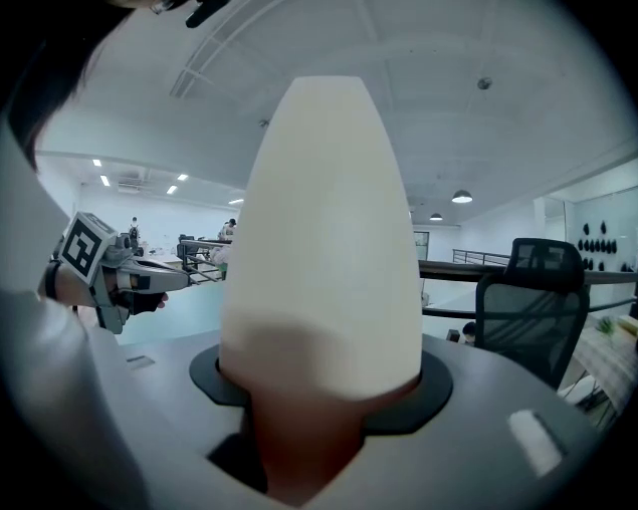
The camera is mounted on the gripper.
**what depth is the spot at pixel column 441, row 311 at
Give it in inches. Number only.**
21.8

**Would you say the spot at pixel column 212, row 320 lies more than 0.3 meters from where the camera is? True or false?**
True

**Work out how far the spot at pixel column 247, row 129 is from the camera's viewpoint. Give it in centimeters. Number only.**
190.0

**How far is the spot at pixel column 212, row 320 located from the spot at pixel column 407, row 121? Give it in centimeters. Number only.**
378.7

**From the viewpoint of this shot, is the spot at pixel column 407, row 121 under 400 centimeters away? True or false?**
True

